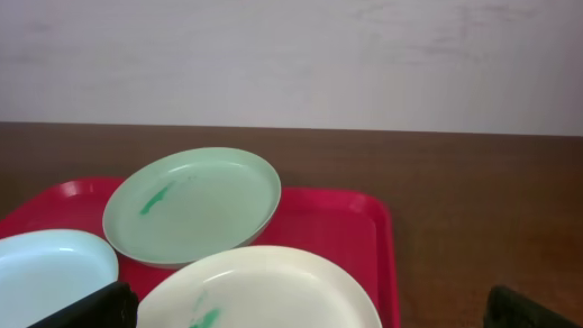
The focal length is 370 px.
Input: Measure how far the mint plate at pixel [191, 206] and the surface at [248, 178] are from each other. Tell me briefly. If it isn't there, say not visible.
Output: Just about 3.0 inches.
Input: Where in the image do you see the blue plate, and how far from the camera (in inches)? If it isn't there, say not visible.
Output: [19, 288], 13.1 inches
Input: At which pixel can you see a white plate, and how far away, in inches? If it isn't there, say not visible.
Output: [261, 311], 11.6 inches
